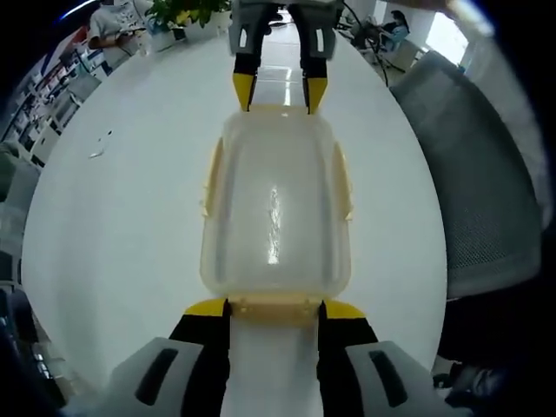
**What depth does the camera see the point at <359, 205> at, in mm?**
184mm

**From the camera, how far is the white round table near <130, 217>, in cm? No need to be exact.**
18cm

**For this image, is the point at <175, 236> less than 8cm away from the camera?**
No

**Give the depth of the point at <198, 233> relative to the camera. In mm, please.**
173mm

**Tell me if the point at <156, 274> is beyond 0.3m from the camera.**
No

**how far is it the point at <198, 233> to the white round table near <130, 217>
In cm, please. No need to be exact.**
10cm

